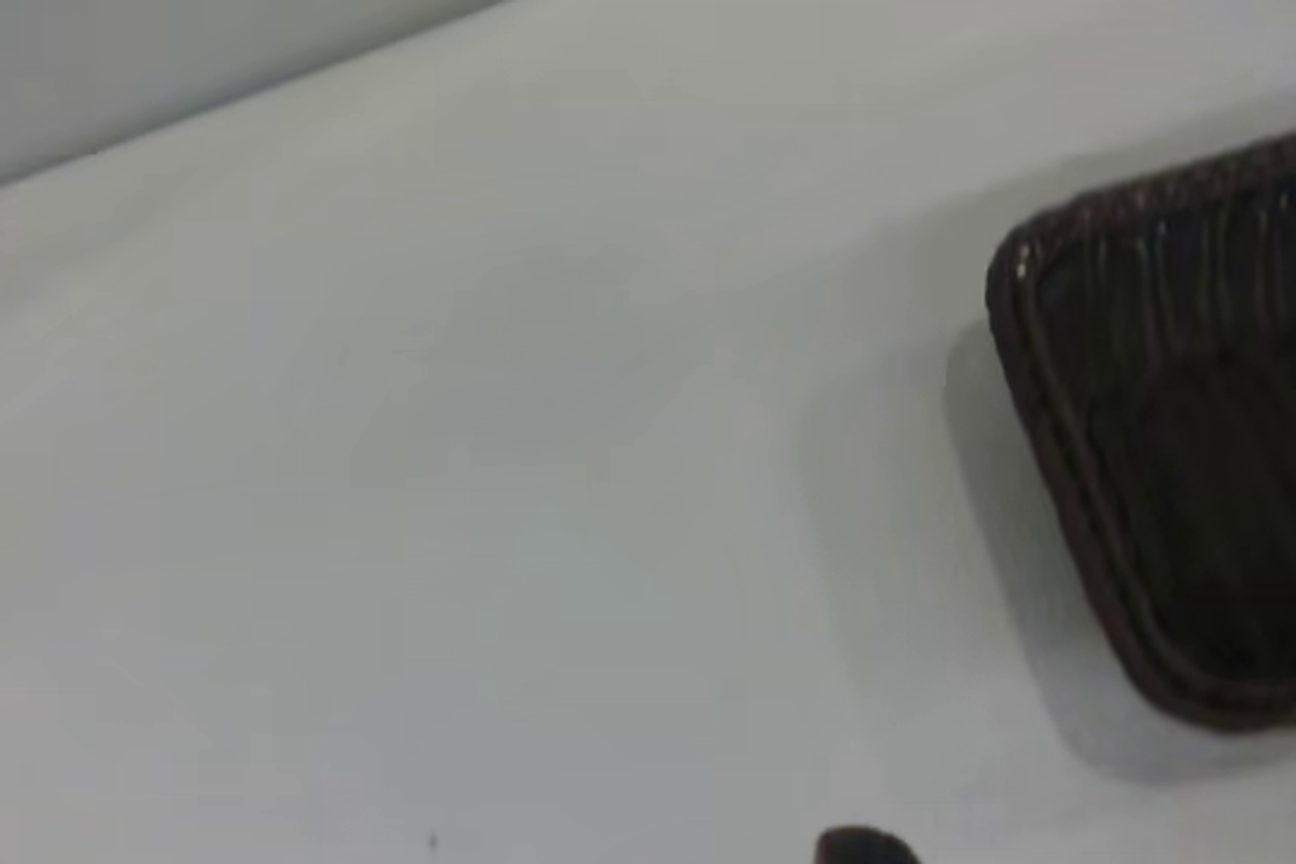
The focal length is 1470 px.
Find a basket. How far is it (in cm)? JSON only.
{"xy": [1200, 462], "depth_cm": 56.2}
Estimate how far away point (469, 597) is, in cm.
61.2
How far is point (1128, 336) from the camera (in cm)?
55.6
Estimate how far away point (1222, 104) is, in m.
0.61
